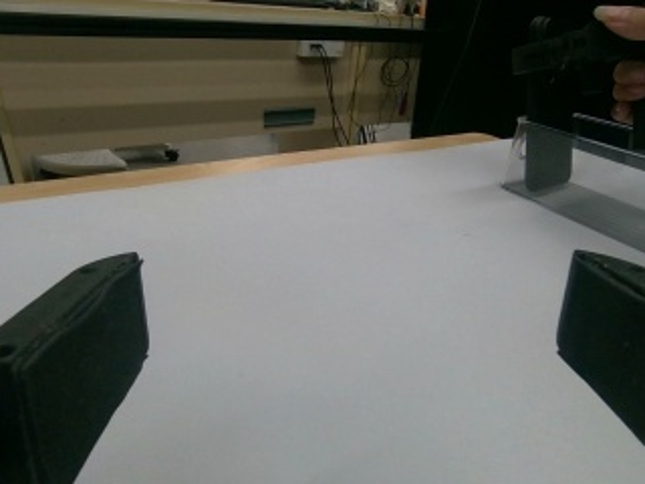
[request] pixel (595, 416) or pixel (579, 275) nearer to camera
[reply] pixel (579, 275)
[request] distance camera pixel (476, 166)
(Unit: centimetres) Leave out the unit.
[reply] 53.2
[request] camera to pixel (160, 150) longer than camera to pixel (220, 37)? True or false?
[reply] true
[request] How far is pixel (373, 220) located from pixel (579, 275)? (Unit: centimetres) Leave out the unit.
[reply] 28.9
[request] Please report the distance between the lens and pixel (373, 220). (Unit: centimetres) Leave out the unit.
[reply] 37.8
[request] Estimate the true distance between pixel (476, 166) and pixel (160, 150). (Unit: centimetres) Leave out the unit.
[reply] 187.4
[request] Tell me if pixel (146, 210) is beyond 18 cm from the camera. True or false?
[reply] true
